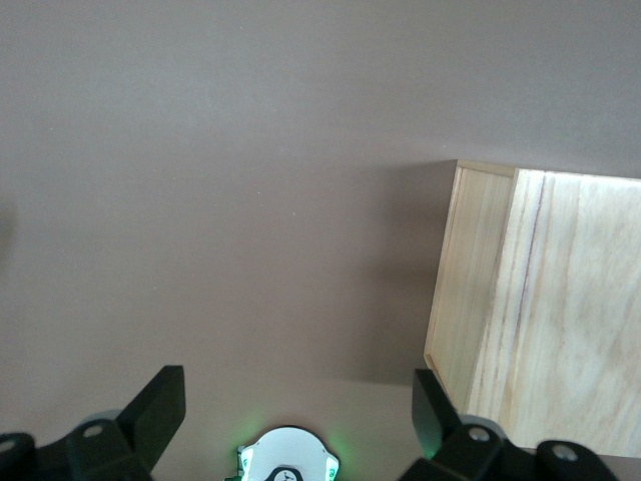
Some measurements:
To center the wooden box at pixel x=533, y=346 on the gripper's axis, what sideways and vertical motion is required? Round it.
right: 26 centimeters, down: 8 centimeters

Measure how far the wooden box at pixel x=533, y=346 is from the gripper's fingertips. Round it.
39 centimeters

